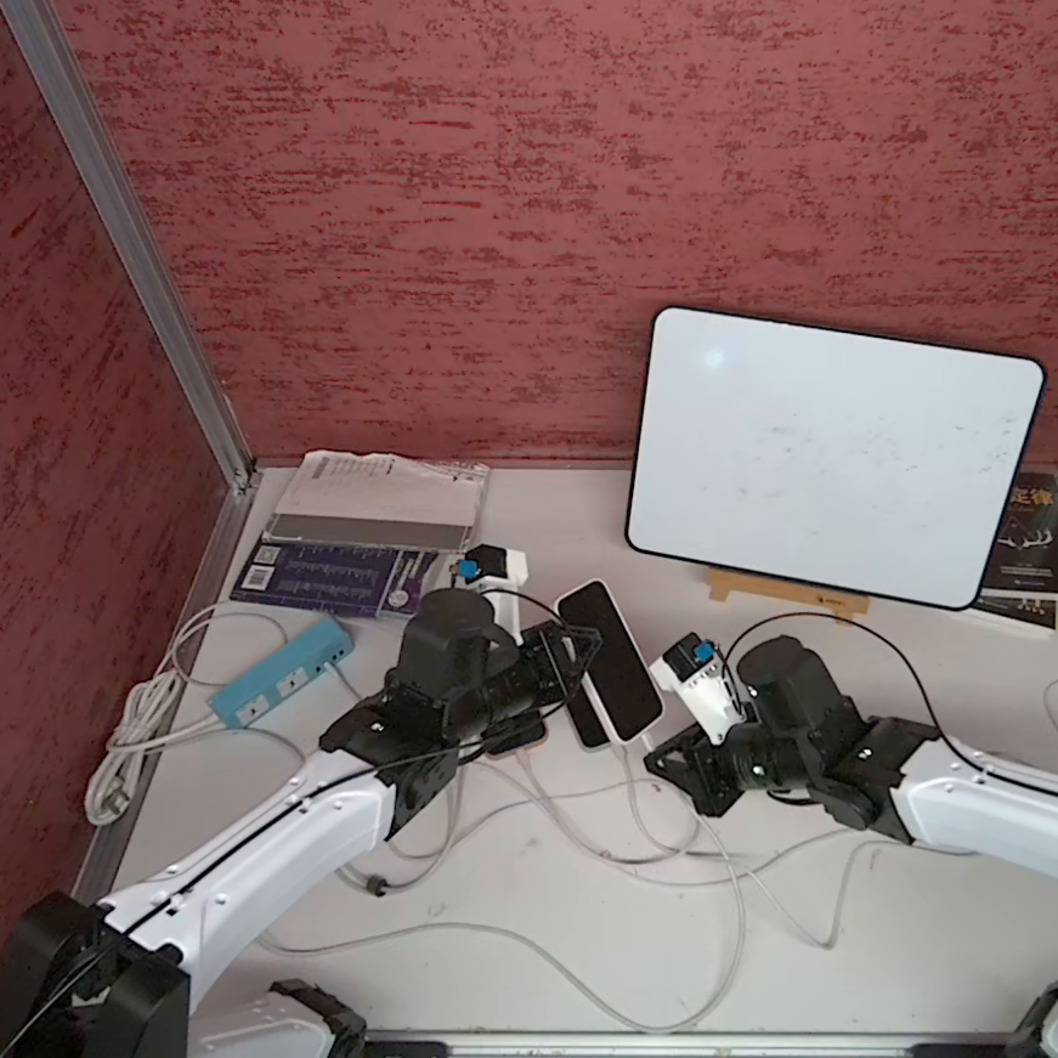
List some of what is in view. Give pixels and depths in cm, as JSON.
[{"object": "white USB-C charging cable", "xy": [731, 980], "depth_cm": 79.9}, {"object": "black book", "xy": [1033, 567], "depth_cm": 109.1}, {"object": "white coiled cord bundle", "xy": [103, 797], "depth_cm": 91.6}, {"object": "wooden board stand", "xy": [846, 606], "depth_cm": 103.2}, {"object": "white board with black frame", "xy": [889, 468], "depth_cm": 96.9}, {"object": "teal power strip", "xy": [238, 703], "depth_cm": 95.1}]
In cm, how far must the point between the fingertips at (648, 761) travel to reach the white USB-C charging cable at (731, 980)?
20.8
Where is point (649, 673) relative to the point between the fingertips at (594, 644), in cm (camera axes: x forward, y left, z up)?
-3.0, -5.0, -2.3
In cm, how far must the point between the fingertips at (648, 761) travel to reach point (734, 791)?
10.3
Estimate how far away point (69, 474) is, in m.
0.891
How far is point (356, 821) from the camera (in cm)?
55.4
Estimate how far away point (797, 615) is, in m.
0.781
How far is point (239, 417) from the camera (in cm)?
121.3
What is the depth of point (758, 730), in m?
0.743
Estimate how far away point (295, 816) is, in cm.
53.2
